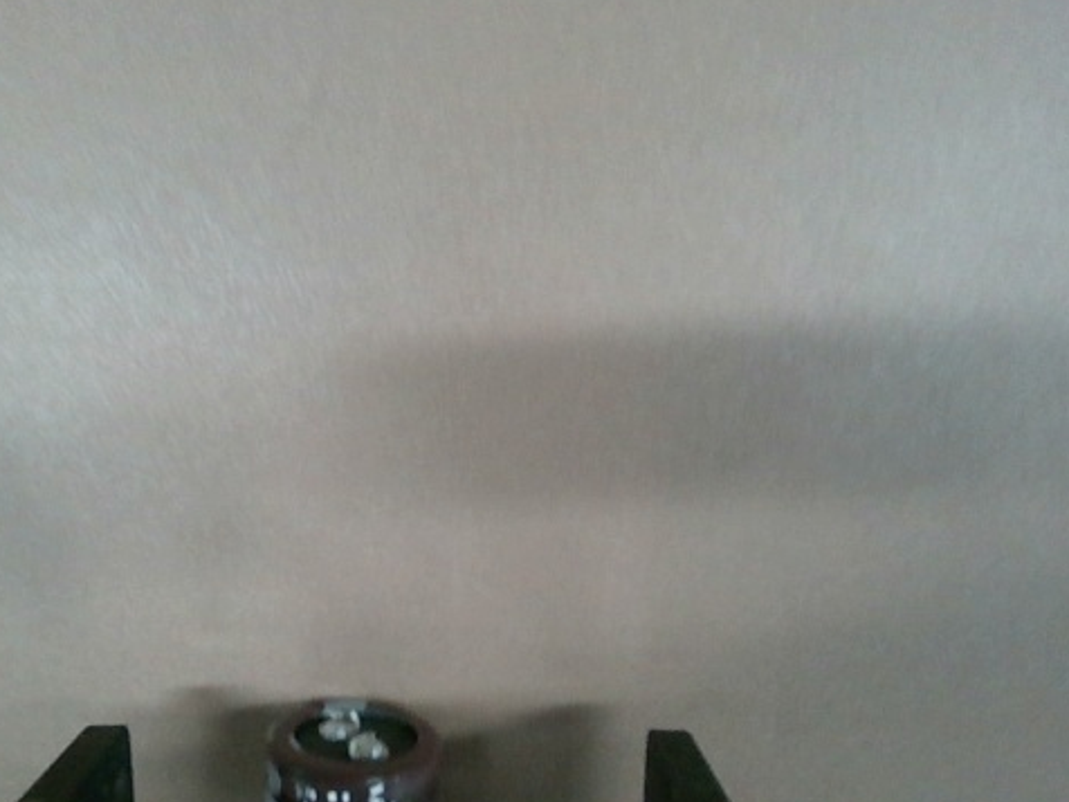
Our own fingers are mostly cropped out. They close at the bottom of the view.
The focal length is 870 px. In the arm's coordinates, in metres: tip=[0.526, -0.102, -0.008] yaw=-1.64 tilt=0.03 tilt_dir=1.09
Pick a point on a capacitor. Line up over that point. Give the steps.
Capacitor: at (349, 762)
Spot straight below the gripper: (388, 776)
Gap right in the image ≈ -0.005 m
Gap up in the image ≈ 0.012 m
Image right, in the arm's axes = (cos(yaw), sin(yaw)) = (cos(-1.64), sin(-1.64)) = (-0.069, -0.998)
Image up, in the arm's axes = (-sin(yaw), cos(yaw)) = (0.998, -0.069)
Move = gap right * image right + gap up * image up = -0.005 * (-0.069, -0.998) + 0.012 * (0.998, -0.069) = (0.012, 0.004) m
Goal = tip + move = (0.526, -0.102) + (0.012, 0.004) = (0.538, -0.098) m
Length of the move = sqrt(0.012^2 + 0.004^2) = 0.013 m
Already lined up (within 0.02 m)? 0.013 < 0.02, so yes
